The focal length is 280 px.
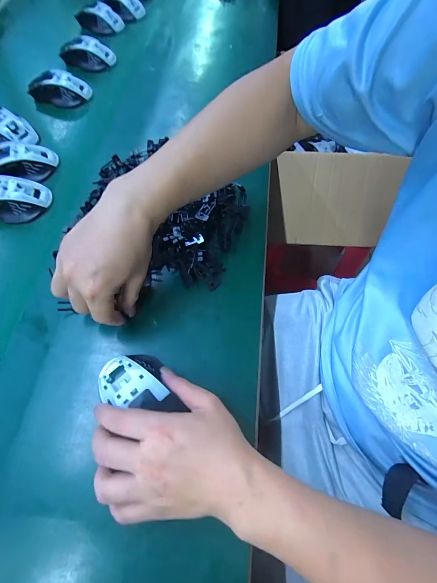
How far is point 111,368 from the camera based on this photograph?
0.31 m

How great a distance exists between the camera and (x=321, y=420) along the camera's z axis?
0.38 metres

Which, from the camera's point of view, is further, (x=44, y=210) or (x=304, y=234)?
(x=304, y=234)

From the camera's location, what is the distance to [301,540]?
20.3 centimetres

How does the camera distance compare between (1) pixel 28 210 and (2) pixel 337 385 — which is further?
(1) pixel 28 210

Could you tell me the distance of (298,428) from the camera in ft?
1.29

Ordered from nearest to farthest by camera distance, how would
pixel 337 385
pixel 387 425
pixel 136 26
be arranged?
pixel 387 425 → pixel 337 385 → pixel 136 26

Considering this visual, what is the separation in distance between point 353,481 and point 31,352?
441 millimetres

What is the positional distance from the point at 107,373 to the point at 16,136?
468 mm

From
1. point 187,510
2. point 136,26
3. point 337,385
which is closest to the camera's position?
point 187,510

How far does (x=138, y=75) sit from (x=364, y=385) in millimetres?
736

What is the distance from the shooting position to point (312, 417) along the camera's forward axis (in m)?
0.38

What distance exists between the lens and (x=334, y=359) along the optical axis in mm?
366

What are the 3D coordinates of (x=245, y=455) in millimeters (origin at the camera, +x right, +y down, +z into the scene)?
(23, 141, 237)

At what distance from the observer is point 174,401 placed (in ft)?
0.93

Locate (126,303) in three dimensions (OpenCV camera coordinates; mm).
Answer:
(-108, 14, 323)

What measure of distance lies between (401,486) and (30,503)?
378 mm

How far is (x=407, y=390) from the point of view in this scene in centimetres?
29.0

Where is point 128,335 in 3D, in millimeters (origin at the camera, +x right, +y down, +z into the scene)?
(-110, 54, 338)

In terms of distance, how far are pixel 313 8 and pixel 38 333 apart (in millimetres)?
1051

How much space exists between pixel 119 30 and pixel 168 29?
5.57 inches

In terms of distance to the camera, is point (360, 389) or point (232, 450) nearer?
point (232, 450)

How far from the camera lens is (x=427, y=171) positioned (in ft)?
0.77
